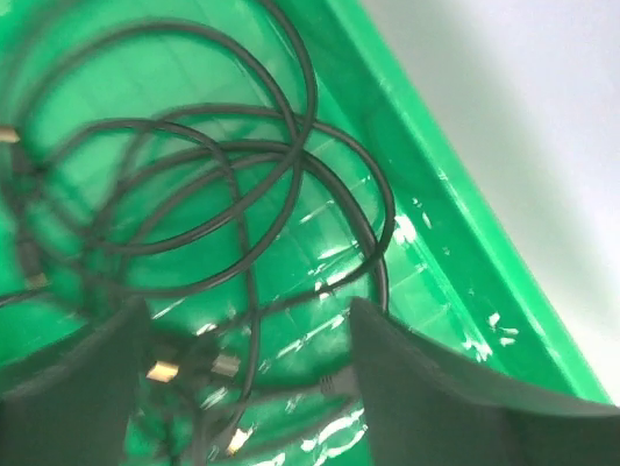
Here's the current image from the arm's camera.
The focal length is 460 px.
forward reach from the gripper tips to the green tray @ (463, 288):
5.9 centimetres
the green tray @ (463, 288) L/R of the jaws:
Right
